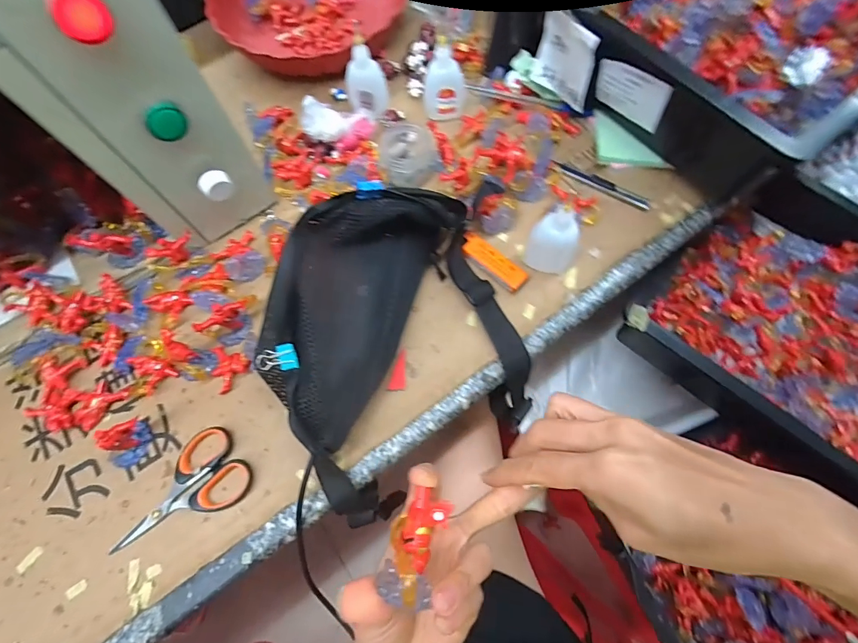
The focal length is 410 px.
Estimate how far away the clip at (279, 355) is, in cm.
31.0
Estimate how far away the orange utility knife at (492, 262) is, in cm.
40.5
